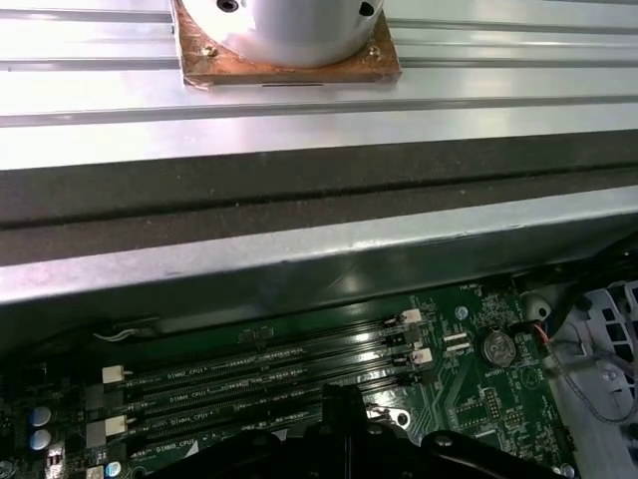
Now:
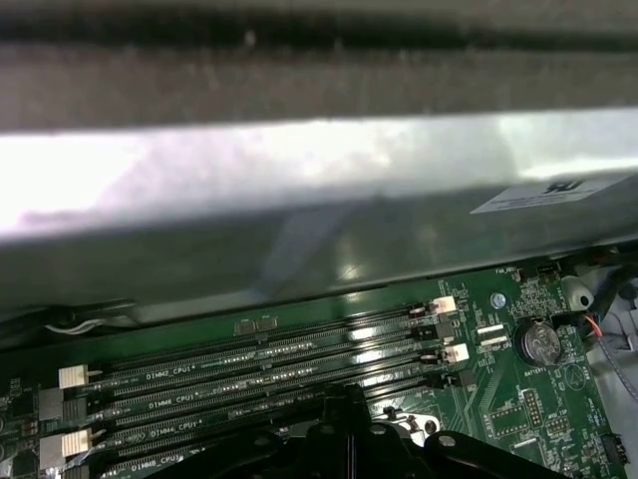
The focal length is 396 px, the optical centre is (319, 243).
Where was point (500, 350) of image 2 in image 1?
[464, 355]
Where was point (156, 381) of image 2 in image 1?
[175, 380]
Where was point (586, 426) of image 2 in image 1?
[540, 420]
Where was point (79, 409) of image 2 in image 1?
[116, 401]
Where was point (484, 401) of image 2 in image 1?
[450, 398]
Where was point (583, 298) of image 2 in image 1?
[541, 310]
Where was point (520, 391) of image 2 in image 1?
[481, 390]
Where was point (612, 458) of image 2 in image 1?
[562, 447]
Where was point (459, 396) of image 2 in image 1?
[427, 393]
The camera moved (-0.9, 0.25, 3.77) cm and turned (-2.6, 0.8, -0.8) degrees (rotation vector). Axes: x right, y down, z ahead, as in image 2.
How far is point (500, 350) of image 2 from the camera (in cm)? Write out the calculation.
In image 1: (464, 355)
Lens distortion: small
Corrected for the turn = (464, 355) rotated by (2.6, -0.8, 0.8) degrees = (455, 337)
Parallax in x = 455 - 500 = -45 px
Pixels from centre = 455 - 319 = 136 px
Depth = (focal length * move right - pixels from centre * move ahead) / parallax = (396 * (-0.9) - 136 * 3.77) / (-45) = (-356.4 - 512.72) / (-45) = -869.12 / (-45) = 19.3 cm
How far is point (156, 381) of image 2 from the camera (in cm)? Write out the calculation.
In image 1: (175, 380)
Lens distortion: small
Corrected for the turn = (175, 380) rotated by (2.6, -0.8, 0.8) degrees = (169, 359)
Parallax in y = 359 - 381 = -22 px
Pixels from centre = 359 - 243 = 116 px
Depth = (focal length * move down - pixels from centre * move ahead) / parallax = (396 * 0.25 - 116 * 3.77) / (-22) = (99 - 437.32) / (-22) = -338.32 / (-22) = 15.4 cm
